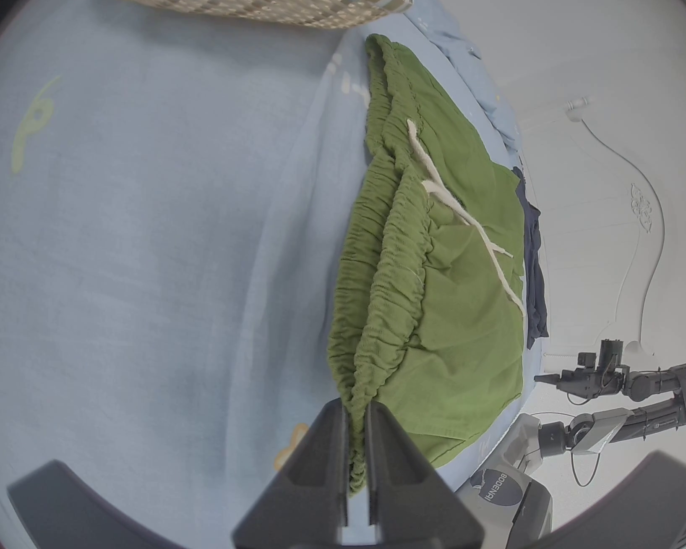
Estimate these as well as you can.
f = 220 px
From the camera's point of view, is pixel 408,215 or pixel 237,205 farther away? pixel 408,215
Pixel 378,422 is how far from the camera? Use centimeters. 6.8 cm
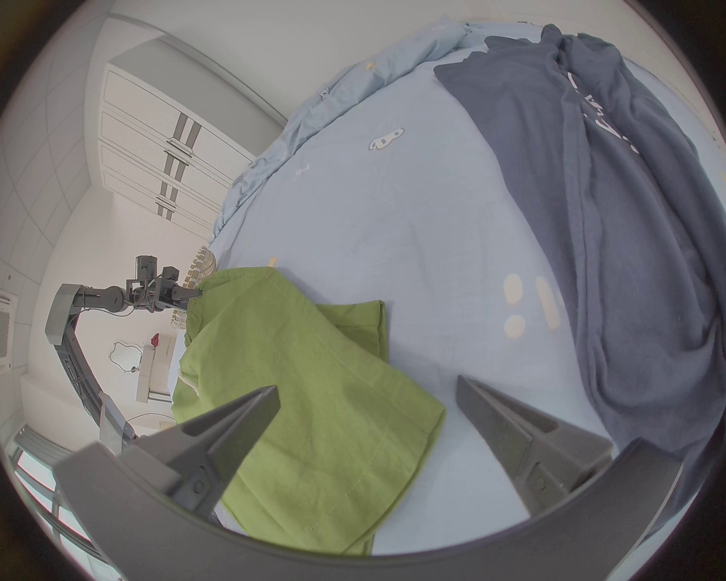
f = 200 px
From the camera's point of view, is pixel 280,236 or pixel 487,281 farther away? pixel 280,236
Pixel 393,333 is how far from the camera? Use centimeters. 11.8 cm
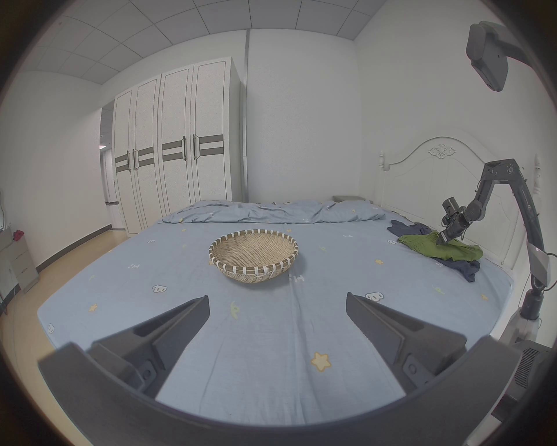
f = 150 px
From the camera's point of view, is pixel 210,170 or pixel 346,161 farther away? pixel 346,161
Pixel 190,124 is how far from the camera? Use centimeters. 114.5 cm
